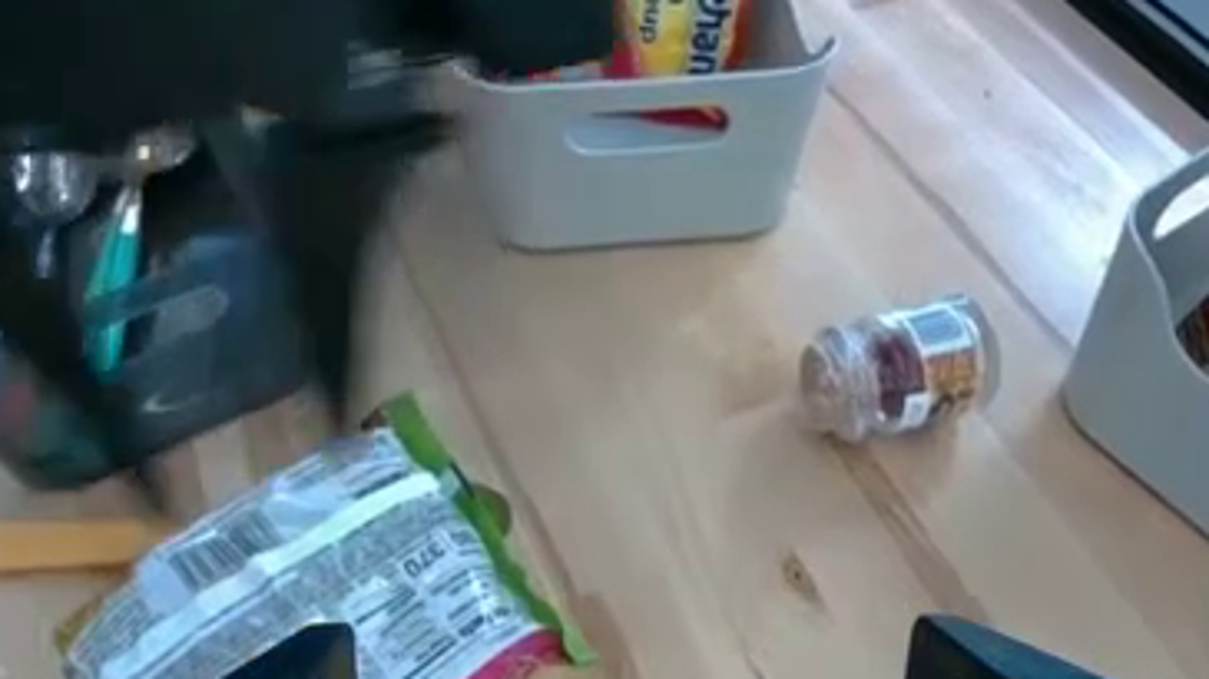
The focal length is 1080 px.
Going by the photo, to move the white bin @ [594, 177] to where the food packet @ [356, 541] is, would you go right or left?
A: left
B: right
A
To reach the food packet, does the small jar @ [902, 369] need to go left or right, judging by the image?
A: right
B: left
B
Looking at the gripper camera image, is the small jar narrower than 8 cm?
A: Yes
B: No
A
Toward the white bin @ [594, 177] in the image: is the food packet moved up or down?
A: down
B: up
B
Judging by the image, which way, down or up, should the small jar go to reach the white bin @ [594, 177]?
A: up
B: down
A
